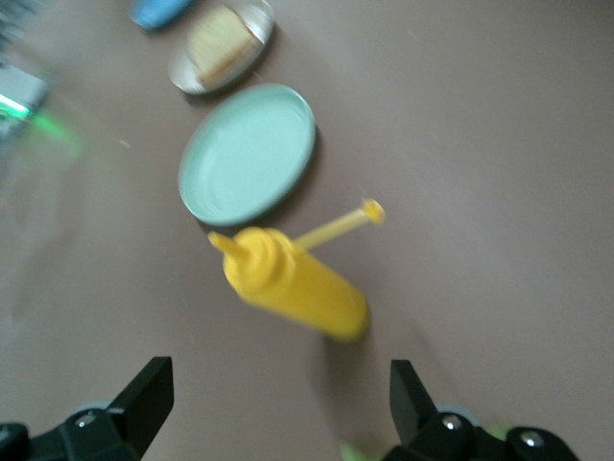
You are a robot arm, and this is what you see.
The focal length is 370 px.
Which direction along each gripper axis, and how far, to get the fingertips on the mint green plate at (247,154)? In centimetres, please. Just the number. Positive means right and up and forward.

-6.6, 12.3, 33.9

